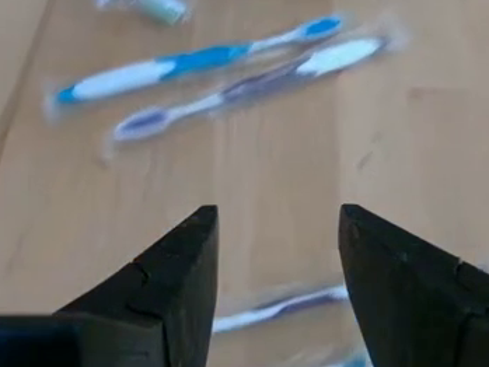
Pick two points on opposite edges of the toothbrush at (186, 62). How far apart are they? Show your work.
Actual size ~ 18.9 cm
Endpoints: (55, 98), (342, 21)
Apparent size = sqrt((342 - 55)**2 + (98 - 21)**2) = 297 px
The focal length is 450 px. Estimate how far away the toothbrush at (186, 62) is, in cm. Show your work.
Depth = focal length * actual size / apparent size = 450 * 18.9 / 297 = 28.6 cm
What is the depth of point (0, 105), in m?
0.259
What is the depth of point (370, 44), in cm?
29.7
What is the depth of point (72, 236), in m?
0.226
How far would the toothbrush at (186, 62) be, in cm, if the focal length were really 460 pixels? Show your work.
Depth = focal length * actual size / apparent size = 460 * 18.9 / 297 = 29.3 cm
